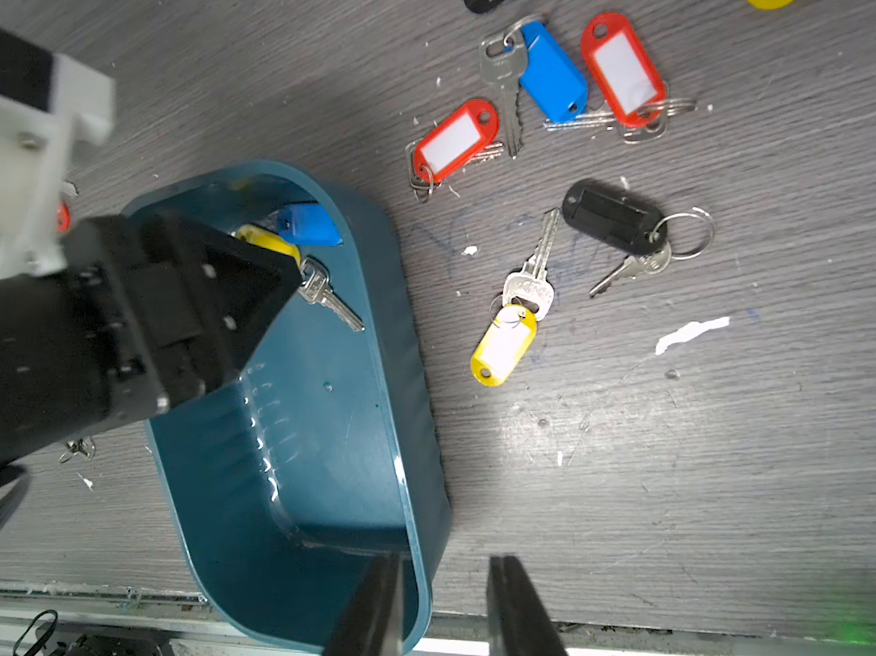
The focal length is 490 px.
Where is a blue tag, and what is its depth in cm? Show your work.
Position in the image: (553, 80)
Endpoints: (526, 48), (578, 115)
Span in pixels = √((578 − 526)² + (115 − 48)²) = 85 px
Actual span ≈ 3.7 cm
Distance = focal length × actual span / span in pixels = 490 × 3.7 / 85 = 21.3 cm
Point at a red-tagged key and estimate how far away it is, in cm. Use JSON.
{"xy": [615, 56], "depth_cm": 21.1}
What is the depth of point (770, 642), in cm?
24.3
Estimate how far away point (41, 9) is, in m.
0.345
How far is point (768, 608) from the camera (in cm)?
24.0
